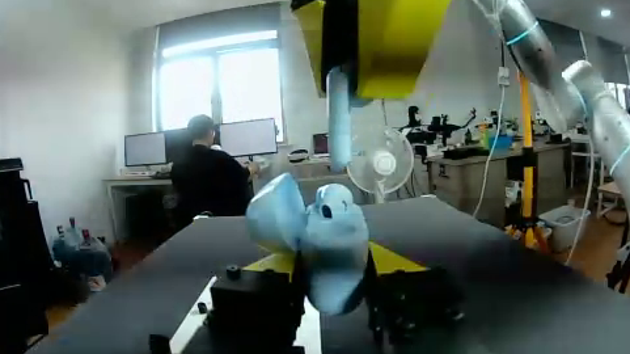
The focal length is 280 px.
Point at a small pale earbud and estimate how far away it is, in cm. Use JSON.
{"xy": [337, 119], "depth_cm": 8.3}
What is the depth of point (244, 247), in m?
0.49
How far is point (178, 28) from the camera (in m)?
2.74
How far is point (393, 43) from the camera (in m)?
0.07
